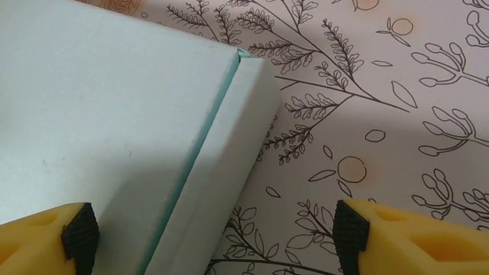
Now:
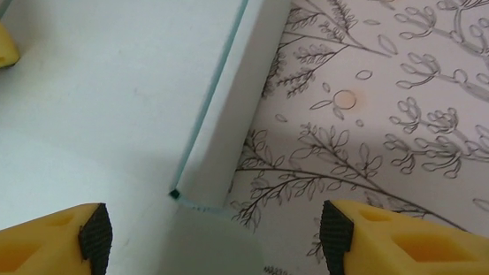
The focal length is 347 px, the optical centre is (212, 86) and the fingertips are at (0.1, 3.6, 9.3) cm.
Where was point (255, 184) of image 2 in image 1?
out of view
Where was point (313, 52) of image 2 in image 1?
[309, 104]
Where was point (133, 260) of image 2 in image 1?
out of view
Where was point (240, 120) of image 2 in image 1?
[222, 204]
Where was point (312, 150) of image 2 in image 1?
[313, 238]
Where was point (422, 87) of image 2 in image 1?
[452, 155]
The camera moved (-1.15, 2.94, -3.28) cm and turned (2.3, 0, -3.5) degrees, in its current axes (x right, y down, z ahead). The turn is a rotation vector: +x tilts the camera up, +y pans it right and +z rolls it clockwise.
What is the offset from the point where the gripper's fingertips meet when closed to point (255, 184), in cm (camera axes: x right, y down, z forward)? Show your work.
Same point in image 1: out of view, so can't triangulate
Depth by eye ≈ 14.6 cm
Right of the camera = (x - centre x) * depth / focal length = (255 - 212) * 14.6 / 347 = 1.8 cm
Down from the camera = (y - centre y) * depth / focal length = (184 - 86) * 14.6 / 347 = 4.1 cm
Offset = (right, down, depth) - fingertips = (1.8, 4.1, 14.6) - (0.1, 3.6, 9.3) = (1.7, 0.5, 5.3) cm
If I closed now, would that point be between the fingertips? no
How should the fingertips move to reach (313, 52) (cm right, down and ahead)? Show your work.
Same point in image 1: (309, 104)
Lens distortion: small
Corrected for the turn = (309, 104) rotated by (-2.3, 0, 3.5) degrees = (308, 124)
Shift in y = 124 - 52 = 72 px
Pixels from centre = 124 - 86 = 38 px
Depth = (focal length * move down - pixels from centre * move ahead) / shift = (347 * 2.94 - 38 * (-3.28)) / 72 = (1020.18 - (-124.64)) / 72 = 1144.82 / 72 = 15.9 cm
Right of the camera = (x - centre x) * depth / focal length = (313 - 212) * 15.9 / 347 = 4.6 cm
Down from the camera = (y - centre y) * depth / focal length = (52 - 86) * 15.9 / 347 = -1.6 cm
Offset = (right, down, depth) - fingertips = (4.6, -1.6, 15.9) - (0.1, 3.6, 9.3) = (4.5, -5.2, 6.6) cm
If I closed now, would that point be between the fingertips? no
